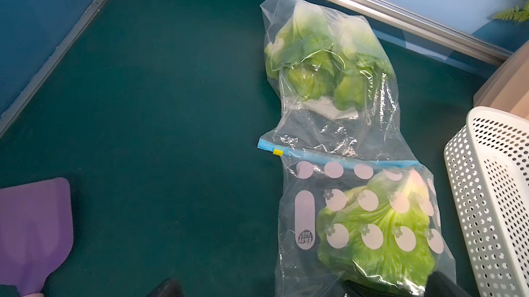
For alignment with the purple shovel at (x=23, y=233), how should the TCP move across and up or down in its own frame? left by 0.265 m / down by 0.091 m
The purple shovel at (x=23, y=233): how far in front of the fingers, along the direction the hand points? 0.112 m
